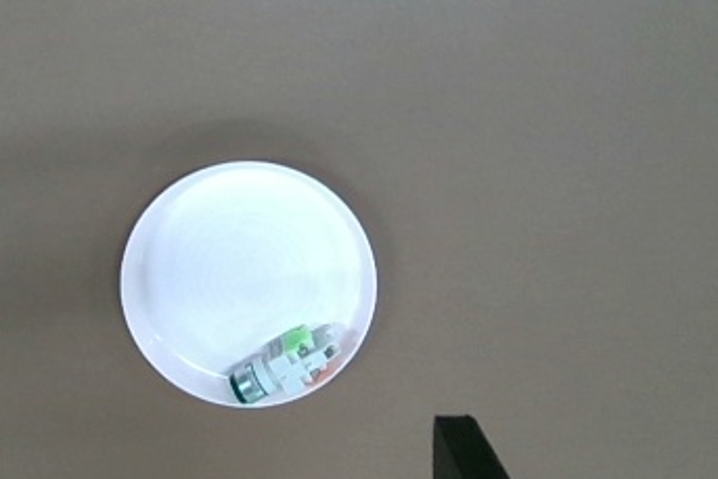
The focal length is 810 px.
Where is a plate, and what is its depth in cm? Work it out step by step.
Position in the image: (245, 252)
Opposite edges: (122, 284), (375, 284)
Size in the image = 375 - 122 = 253 px
True size ≈ 18.4 cm
Distance = focal length · true size / size in the image = 810 · 18.4 / 253 = 58.9 cm
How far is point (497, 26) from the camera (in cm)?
57.0
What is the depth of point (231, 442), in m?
0.621
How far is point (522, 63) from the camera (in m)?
0.574
